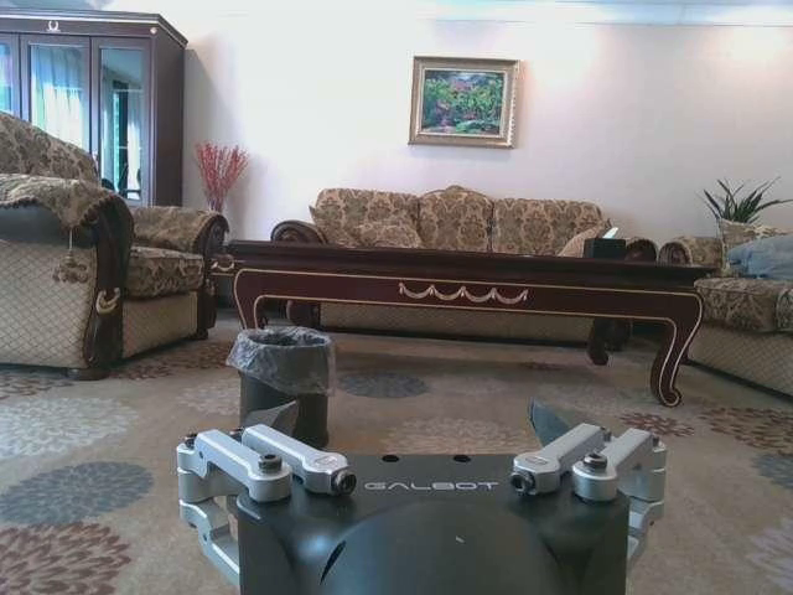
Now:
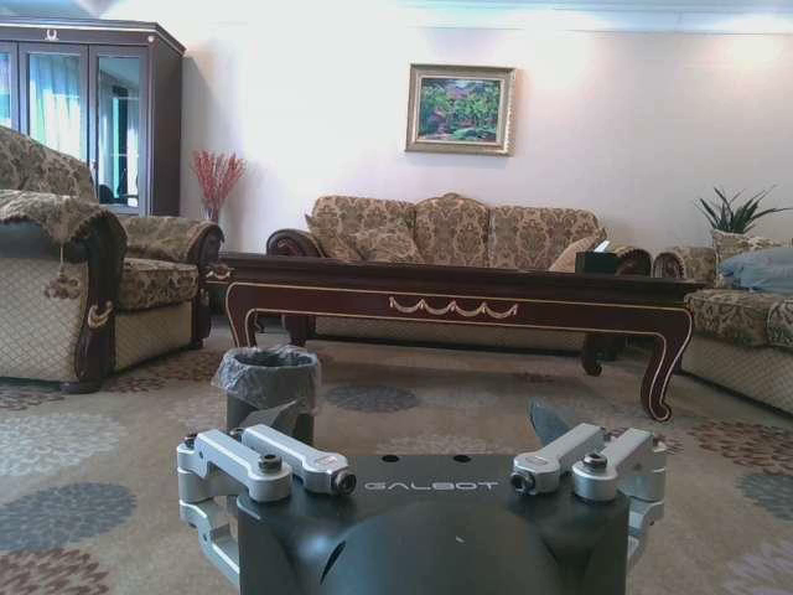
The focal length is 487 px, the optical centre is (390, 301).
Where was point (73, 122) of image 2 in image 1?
[74, 114]
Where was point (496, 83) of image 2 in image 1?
[499, 76]
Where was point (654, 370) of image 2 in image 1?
[664, 356]
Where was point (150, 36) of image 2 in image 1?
[152, 28]
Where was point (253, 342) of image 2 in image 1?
[262, 327]
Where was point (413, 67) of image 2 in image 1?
[416, 59]
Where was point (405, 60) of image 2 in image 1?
[408, 52]
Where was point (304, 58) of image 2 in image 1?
[306, 51]
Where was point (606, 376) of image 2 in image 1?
[613, 365]
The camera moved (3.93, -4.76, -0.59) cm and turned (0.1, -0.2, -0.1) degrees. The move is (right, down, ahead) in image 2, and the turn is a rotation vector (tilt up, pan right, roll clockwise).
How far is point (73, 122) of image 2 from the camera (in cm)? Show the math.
Same point in image 1: (74, 114)
Lens distortion: small
Without the rotation = (74, 114) rotated by (-0.1, 0.2, 0.1) degrees = (77, 115)
Shift in y = 115 − 122 = -7 px, too small to triangulate
Depth ≈ 351.5 cm
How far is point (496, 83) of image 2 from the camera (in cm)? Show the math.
Same point in image 1: (499, 76)
Lens distortion: small
Without the rotation = (499, 76) rotated by (-0.1, 0.2, 0.1) degrees = (501, 77)
Shift in y = 77 − 83 = -6 px, too small to triangulate
Depth ≈ 362.2 cm
